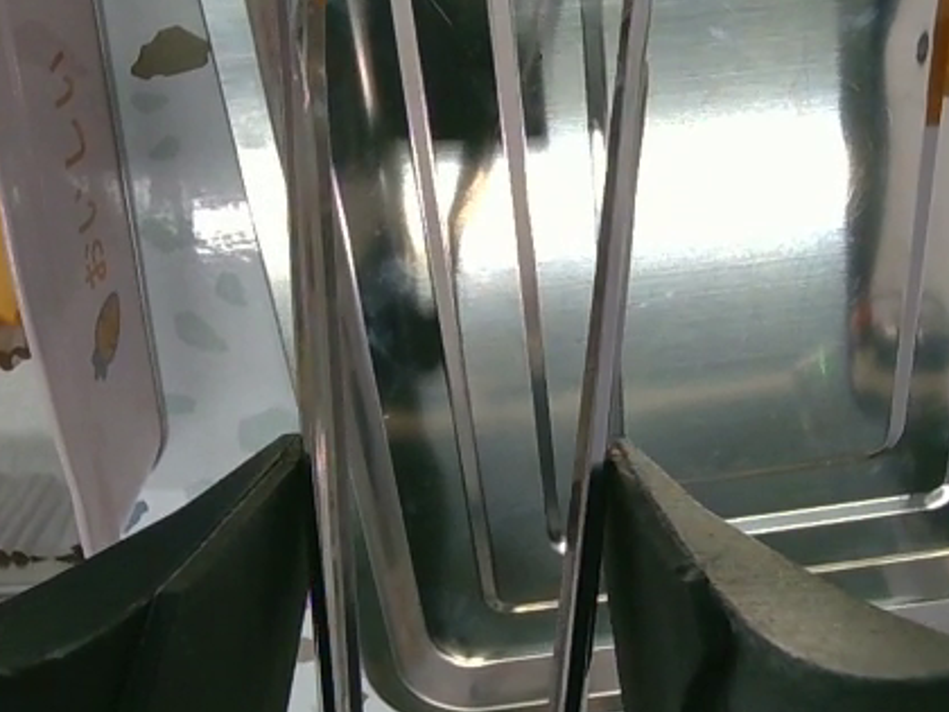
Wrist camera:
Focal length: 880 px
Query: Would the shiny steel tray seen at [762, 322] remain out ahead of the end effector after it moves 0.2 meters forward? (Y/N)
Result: N
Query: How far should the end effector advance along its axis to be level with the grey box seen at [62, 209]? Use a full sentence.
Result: Ignoring sideways offset, the grey box seen at [62, 209] is ahead of the fingertips along the gripper's axis by 0.056 meters.
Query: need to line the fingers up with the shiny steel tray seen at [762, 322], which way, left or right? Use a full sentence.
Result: With respect to the fingers, the shiny steel tray seen at [762, 322] is located on the right.
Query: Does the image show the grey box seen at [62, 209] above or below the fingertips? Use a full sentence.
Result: In the image, the grey box seen at [62, 209] is above the fingertips.
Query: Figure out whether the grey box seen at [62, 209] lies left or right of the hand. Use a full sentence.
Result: To bring the tool in line with the grey box seen at [62, 209], nudge it left.
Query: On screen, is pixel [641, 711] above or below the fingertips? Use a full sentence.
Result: Pixel [641, 711] appears below the fingertips in the photo.
